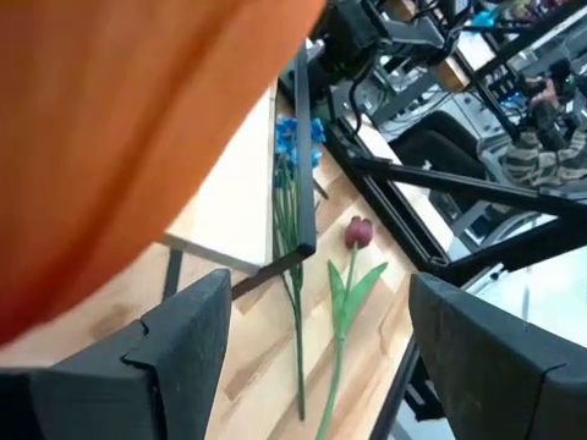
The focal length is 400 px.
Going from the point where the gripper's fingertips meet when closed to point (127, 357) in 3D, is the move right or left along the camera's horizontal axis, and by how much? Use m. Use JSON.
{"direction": "left", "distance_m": 0.035}

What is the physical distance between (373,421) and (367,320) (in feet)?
0.370

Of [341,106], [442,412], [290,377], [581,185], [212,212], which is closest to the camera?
[212,212]

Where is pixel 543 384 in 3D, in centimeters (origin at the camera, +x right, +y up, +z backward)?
(3.8, -2.5, -6.0)

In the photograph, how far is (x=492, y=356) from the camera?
0.238 ft

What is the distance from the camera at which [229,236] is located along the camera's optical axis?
0.214m

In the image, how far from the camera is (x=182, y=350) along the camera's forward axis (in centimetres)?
7.2

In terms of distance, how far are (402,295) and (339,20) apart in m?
0.382

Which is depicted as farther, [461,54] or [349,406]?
[461,54]

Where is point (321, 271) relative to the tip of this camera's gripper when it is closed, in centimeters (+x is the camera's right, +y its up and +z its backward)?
(2.3, -4.2, -36.1)

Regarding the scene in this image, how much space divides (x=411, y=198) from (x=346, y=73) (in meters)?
0.255

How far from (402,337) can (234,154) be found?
0.379 metres

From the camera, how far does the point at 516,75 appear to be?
1.909 m

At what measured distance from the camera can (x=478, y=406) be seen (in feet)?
0.251

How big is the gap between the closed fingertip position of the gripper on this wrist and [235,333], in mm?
271

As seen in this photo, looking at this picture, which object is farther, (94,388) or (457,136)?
(457,136)

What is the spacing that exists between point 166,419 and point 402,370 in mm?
471

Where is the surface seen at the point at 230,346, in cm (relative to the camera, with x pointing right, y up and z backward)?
(-5.6, -11.3, -35.1)

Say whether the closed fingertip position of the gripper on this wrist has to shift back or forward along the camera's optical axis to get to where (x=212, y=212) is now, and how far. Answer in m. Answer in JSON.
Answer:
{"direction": "forward", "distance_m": 0.104}

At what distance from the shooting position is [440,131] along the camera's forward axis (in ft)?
6.761

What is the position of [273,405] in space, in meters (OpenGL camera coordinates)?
(-0.018, -0.166, -0.351)

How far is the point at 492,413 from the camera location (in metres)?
0.073

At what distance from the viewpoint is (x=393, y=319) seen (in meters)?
0.520

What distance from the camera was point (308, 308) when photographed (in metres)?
0.433

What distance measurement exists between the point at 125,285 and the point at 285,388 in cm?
17.3

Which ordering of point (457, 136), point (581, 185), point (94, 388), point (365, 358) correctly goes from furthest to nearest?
point (457, 136) → point (581, 185) → point (365, 358) → point (94, 388)

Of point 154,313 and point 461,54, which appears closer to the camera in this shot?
point 154,313
